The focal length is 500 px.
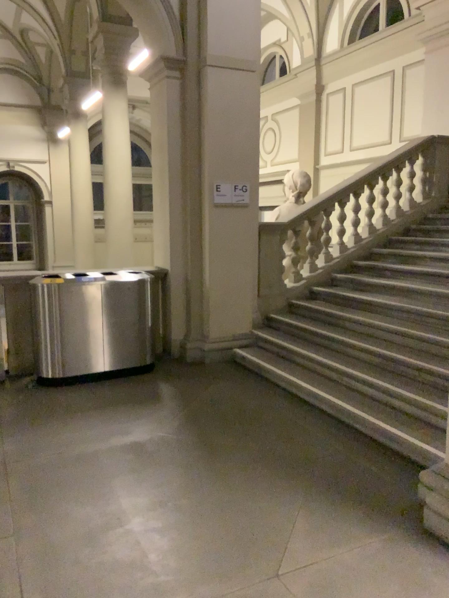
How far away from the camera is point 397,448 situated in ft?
10.5

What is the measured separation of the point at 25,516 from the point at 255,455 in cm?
142

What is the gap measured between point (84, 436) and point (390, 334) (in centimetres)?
284

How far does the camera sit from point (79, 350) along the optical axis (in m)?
4.75

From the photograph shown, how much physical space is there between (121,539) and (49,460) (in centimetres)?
102

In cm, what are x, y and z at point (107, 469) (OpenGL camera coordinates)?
(-72, -110, -309)

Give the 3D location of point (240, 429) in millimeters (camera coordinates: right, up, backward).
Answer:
(128, -1018, -3703)

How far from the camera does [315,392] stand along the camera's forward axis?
4.11m

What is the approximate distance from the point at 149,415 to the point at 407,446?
192 cm

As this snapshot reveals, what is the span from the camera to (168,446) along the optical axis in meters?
3.42

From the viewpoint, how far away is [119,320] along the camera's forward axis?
4883 millimetres

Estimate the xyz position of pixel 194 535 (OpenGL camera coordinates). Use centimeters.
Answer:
(-14, -119, -246)

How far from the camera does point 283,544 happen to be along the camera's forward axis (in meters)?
2.39

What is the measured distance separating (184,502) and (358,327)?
9.33 ft

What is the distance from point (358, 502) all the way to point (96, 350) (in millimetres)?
2928

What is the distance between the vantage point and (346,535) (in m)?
2.46

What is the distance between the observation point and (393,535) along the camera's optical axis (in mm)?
2453

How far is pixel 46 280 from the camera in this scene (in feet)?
15.0
